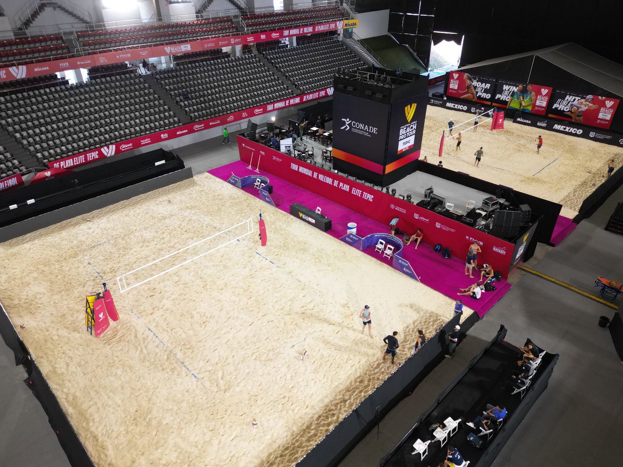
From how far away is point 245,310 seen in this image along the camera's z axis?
42.7 feet

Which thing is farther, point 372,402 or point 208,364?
point 208,364

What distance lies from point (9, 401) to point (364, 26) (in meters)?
40.0

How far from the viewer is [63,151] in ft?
69.8

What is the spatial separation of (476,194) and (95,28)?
79.9ft

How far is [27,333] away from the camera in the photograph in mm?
12281

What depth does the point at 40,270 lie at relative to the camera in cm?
1505

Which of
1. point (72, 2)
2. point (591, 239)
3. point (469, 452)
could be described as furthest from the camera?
point (72, 2)

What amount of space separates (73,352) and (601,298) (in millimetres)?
16364

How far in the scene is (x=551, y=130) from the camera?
1048 inches

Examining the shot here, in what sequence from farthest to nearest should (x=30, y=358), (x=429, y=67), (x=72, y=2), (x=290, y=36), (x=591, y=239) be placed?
(x=429, y=67) → (x=290, y=36) → (x=72, y=2) → (x=591, y=239) → (x=30, y=358)

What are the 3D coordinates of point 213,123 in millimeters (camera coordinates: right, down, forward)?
(-6184, -6938, 25766)

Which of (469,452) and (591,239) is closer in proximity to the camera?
(469,452)

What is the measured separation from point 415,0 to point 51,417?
139 ft

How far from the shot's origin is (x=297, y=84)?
103 feet

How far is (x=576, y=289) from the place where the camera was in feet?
44.9

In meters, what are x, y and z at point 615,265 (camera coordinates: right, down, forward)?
(10.98, 1.15, 14.73)

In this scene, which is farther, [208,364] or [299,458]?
[208,364]

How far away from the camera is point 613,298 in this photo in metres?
13.1

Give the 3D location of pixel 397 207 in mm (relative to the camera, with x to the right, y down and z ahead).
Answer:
(3508, -1043, 16547)

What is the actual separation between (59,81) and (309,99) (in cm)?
1613

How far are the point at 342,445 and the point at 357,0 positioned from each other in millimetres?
41371

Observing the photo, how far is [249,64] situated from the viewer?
103 ft
